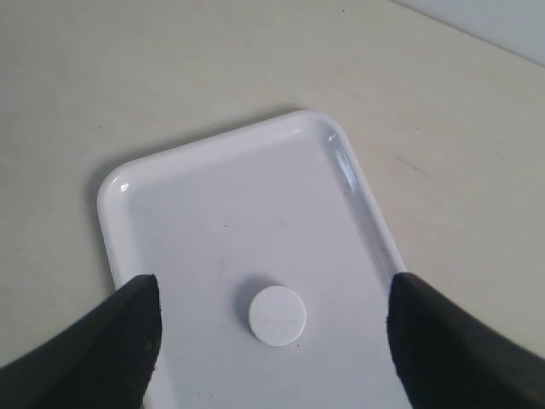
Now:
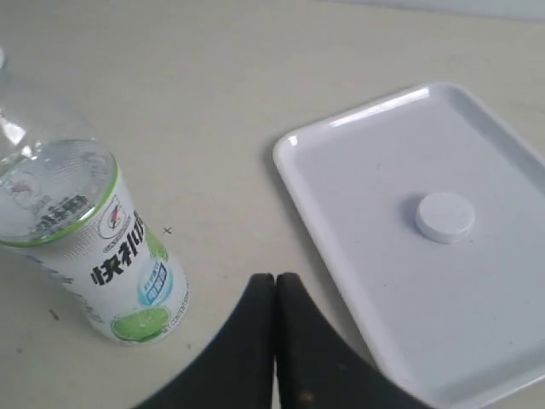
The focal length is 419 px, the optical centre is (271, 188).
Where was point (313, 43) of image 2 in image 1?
[179, 4]
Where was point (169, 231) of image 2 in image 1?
out of view
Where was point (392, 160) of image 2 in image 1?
[240, 223]
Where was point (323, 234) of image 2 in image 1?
hidden
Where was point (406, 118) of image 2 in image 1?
[269, 161]
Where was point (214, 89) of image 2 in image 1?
[31, 63]
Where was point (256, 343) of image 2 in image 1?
on the gripper
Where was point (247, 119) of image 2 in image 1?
[72, 128]
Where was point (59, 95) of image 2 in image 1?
out of view
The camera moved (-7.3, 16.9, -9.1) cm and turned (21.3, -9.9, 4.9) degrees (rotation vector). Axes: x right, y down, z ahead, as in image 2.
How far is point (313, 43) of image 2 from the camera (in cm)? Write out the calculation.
Match in image 1: (179, 4)
Lens distortion: small
Without the rotation = (179, 4) rotated by (-21.3, 9.9, -4.9) degrees = (250, 177)
Disparity in y = 177 - 43 = 134 px
Pixels from centre = 177 - 188 = -11 px
Depth = (focal length * move down - pixels from centre * move ahead) / disparity = (419 * 16.9 - (-11) * (-9.1)) / 134 = (7081.1 - 100.1) / 134 = 6981 / 134 = 52.1 cm
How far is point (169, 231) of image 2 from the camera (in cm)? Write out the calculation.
Match in image 1: out of view, so can't triangulate
Depth: about 37.0 cm
